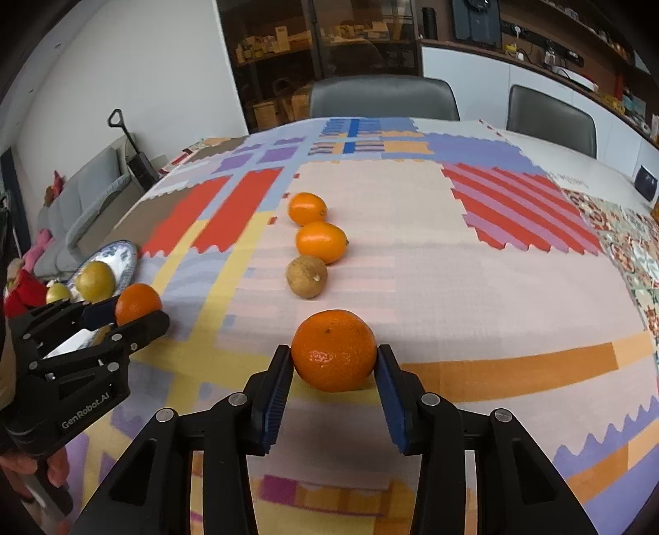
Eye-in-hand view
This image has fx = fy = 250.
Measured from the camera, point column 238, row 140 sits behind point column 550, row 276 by 35.9 centimeters.
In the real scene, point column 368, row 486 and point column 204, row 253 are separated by 23.5 centimeters, point to point.
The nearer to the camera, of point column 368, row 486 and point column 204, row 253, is point column 368, row 486.
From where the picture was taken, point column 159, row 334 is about 14.1 centimeters away.
